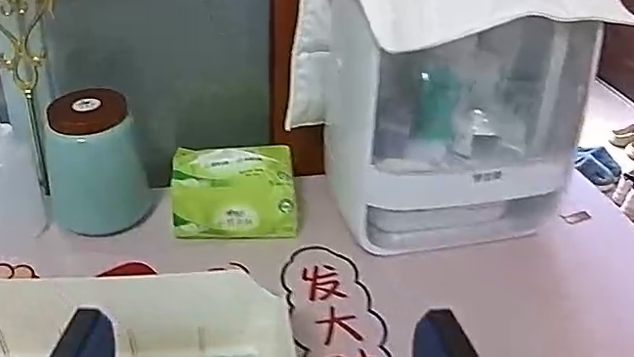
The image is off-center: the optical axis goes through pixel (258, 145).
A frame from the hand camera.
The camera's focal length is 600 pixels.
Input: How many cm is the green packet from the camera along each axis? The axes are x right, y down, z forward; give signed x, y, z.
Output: -3.2, 3.0, 59.7
